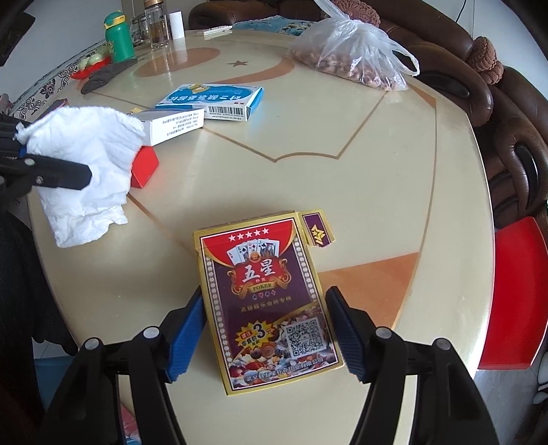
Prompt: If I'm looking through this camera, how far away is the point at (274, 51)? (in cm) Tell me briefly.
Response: The depth of the point at (274, 51) is 36.9 centimeters.

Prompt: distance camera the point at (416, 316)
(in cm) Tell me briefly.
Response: The depth of the point at (416, 316) is 11.9 centimeters.

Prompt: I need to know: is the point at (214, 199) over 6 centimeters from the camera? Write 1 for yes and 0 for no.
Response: 1

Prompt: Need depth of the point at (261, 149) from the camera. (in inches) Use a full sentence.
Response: The camera sees the point at (261, 149) at a depth of 7.4 inches.

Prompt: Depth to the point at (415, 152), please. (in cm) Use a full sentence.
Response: In camera coordinates, the point at (415, 152) has a depth of 21.1 centimeters.

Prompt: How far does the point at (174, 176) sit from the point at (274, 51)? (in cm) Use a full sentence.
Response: A straight line from the point at (274, 51) to the point at (174, 176) would be 39.8 centimeters long.

